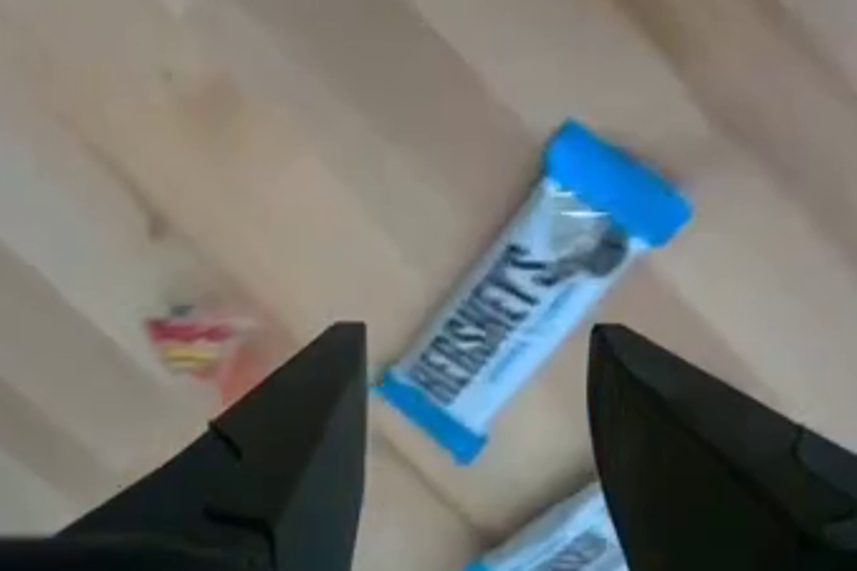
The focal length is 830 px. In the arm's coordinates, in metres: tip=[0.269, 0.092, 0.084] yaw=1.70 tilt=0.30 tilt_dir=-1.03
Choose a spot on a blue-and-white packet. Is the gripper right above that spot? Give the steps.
Blue-and-white packet: at (607, 210)
Going straight down, the gripper lands at: (573, 144)
Offset right in the picture: about 0.009 m
Offset up in the picture: about -0.013 m
Picture right, in the arm's axes = (cos(yaw), sin(yaw)) = (cos(1.70), sin(1.70)) = (-0.129, 0.992)
Picture up, in the arm's axes = (-sin(yaw), cos(yaw)) = (-0.992, -0.129)
Move = offset right * picture right + offset up * picture up = 0.009 * (-0.129, 0.992) + (-0.013) * (-0.992, -0.129) = (0.012, 0.011) m
Goal = tip + move = (0.269, 0.092) + (0.012, 0.011) = (0.281, 0.103) m
Length of the move = sqrt(0.012^2 + 0.011^2) = 0.016 m
Lined up (within 0.02 m)? 0.016 < 0.02, so yes
